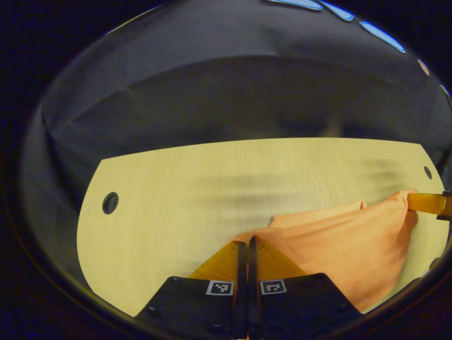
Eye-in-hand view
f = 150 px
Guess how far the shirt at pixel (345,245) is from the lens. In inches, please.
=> 5.4 in.
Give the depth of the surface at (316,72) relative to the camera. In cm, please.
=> 16.7 cm.
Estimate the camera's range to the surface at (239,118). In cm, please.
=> 27.3 cm.
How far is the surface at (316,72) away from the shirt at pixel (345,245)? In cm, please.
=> 31.4 cm.
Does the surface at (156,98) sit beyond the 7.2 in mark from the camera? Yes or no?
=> Yes.
